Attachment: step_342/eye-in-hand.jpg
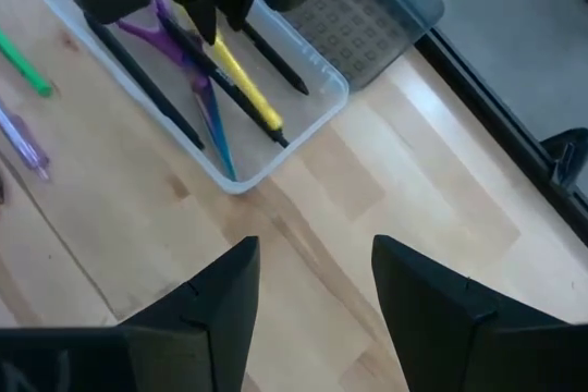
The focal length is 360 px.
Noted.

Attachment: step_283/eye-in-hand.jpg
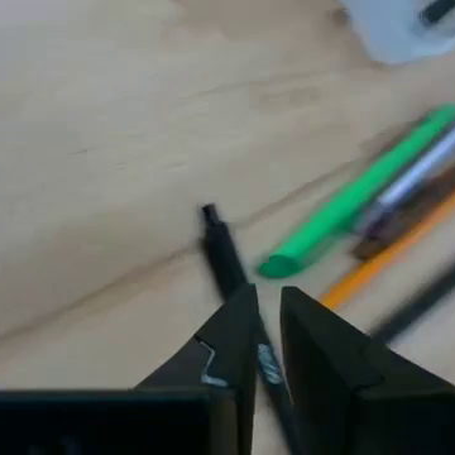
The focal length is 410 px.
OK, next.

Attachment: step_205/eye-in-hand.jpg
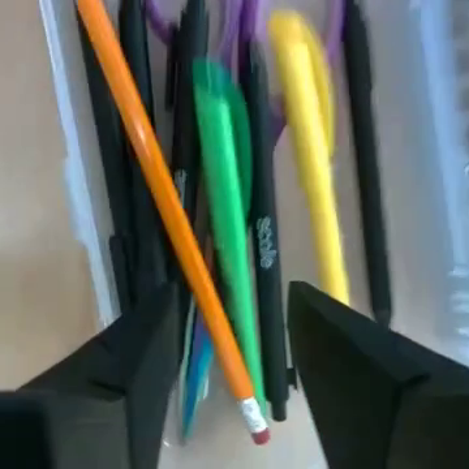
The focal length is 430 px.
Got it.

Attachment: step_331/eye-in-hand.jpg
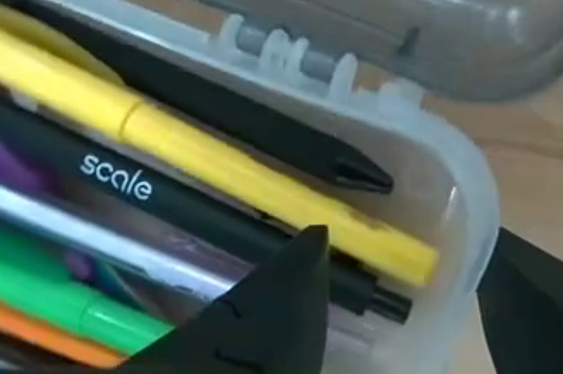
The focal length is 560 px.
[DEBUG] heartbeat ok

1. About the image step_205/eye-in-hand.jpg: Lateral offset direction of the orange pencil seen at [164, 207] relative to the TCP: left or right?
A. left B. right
A
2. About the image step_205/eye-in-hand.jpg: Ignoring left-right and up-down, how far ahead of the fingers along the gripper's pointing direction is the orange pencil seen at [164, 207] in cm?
2.8 cm
